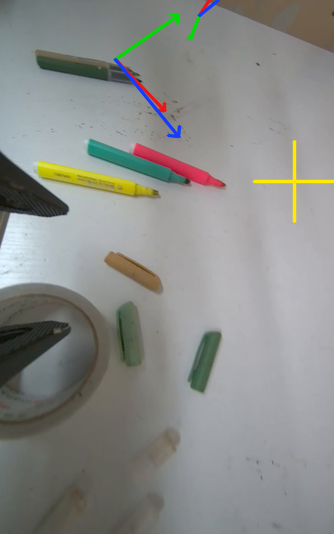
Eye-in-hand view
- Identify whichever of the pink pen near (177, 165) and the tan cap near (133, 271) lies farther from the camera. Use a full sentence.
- Between the tan cap near (133, 271) and the pink pen near (177, 165), the one that lies farther from the camera is the pink pen.
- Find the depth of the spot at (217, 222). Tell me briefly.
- The spot at (217, 222) is at a depth of 10.0 in.
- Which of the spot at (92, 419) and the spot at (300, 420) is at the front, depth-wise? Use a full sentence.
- Comparing the spot at (92, 419) and the spot at (300, 420), the smaller distance from the camera belongs to the spot at (92, 419).
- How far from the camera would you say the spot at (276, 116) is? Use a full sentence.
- Measured from the camera, the spot at (276, 116) is 14.0 in away.
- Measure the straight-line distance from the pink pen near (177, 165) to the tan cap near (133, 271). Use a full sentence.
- From the pink pen near (177, 165) to the tan cap near (133, 271) it is 5.8 in.
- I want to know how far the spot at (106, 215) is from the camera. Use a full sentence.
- In camera coordinates, the spot at (106, 215) has a depth of 8.6 in.
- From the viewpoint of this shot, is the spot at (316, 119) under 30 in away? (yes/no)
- yes
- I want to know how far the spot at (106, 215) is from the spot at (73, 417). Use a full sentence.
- From the spot at (106, 215) to the spot at (73, 417) it is 7.4 in.
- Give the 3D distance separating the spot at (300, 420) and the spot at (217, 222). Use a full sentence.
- The vector from the spot at (300, 420) to the spot at (217, 222) has a length of 9.3 in.
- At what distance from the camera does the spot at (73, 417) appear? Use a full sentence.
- The distance from the camera to the spot at (73, 417) comes out to 6.4 in.
